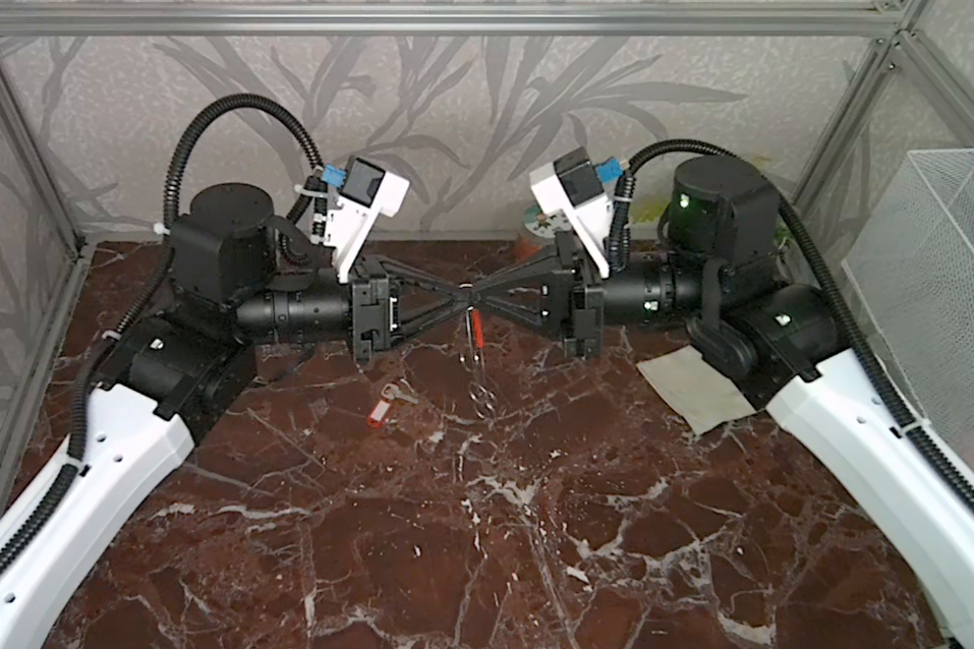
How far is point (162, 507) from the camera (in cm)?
93.9
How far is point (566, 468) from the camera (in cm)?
97.8
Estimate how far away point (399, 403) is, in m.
1.03
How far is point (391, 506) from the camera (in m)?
0.94
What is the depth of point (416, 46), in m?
1.03
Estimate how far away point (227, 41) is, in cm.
102.0
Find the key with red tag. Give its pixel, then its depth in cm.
(390, 394), 105.0 cm
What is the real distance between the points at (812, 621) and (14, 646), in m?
0.83
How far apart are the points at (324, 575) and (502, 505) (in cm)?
23.7
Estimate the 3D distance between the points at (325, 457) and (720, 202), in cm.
62.7
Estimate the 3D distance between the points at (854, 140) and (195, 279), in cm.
102.2
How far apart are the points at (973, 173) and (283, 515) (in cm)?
89.0
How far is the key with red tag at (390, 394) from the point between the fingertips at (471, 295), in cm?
46.2
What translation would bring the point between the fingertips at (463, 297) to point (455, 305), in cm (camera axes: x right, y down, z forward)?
-0.7, 0.7, -0.9
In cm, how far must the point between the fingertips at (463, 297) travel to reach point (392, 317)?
6.4
